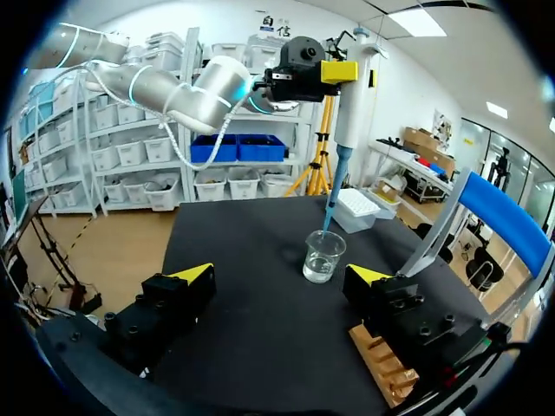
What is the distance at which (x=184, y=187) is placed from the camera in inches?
62.13

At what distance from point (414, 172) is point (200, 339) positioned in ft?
6.963

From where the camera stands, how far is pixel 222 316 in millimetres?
235

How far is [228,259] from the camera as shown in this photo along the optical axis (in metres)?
0.345

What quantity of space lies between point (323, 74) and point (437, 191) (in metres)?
3.791

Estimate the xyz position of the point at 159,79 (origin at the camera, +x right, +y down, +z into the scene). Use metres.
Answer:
(-0.251, -0.253, 0.248)

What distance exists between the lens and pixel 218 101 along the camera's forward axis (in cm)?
31.3

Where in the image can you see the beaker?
(322, 256)

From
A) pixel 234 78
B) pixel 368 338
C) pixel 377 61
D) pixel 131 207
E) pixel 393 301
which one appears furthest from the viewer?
pixel 377 61

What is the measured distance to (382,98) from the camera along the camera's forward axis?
219.1 centimetres

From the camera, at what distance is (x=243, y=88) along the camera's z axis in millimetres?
334

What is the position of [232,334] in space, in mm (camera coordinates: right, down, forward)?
(-71, 195, 212)

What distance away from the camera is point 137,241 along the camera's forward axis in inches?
48.05

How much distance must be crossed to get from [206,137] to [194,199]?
0.707m

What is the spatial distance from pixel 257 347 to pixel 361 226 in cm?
38.9

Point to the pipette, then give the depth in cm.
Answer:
(351, 95), 15.7 cm

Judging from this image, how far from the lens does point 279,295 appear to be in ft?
0.936

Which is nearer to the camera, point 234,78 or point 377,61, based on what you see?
point 234,78

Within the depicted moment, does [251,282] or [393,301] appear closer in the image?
[393,301]
